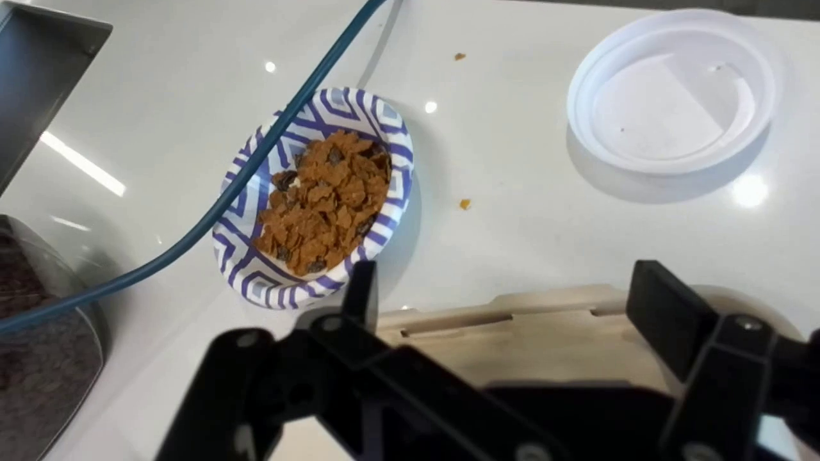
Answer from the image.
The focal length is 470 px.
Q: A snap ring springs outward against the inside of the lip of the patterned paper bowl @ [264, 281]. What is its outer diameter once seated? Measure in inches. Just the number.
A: 5
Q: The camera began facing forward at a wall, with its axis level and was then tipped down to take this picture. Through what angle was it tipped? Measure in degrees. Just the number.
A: 55
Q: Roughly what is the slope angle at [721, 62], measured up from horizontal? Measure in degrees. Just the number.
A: 24
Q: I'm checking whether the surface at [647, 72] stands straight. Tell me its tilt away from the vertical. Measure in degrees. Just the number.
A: 87
